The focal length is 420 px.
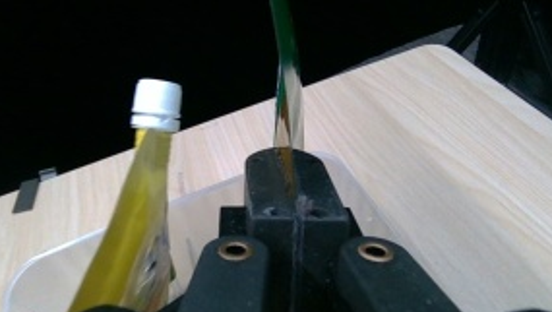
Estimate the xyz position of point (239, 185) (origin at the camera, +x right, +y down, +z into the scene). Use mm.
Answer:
(-27, 20, 298)

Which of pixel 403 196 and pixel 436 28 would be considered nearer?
pixel 403 196

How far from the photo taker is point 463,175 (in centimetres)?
38.5

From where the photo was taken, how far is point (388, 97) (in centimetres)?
46.9

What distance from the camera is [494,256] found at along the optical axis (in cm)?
32.9

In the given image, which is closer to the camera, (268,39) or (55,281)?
(55,281)

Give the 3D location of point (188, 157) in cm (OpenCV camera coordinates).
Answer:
(-9.4, 0.2, 44.6)

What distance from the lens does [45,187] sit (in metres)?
0.444

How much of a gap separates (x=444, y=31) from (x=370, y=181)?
1.132m

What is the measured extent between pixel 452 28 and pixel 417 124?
105.1 cm

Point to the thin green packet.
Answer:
(283, 64)

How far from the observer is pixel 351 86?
1.614 feet

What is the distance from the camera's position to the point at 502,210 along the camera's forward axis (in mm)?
356

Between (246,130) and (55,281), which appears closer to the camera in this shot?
(55,281)

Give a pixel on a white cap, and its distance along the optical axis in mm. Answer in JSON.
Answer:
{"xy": [155, 103], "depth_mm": 176}

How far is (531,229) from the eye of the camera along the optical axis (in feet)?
1.120

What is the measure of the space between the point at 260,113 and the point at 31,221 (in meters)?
0.269

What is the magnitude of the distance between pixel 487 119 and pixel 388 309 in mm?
418

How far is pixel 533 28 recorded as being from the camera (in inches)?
47.83
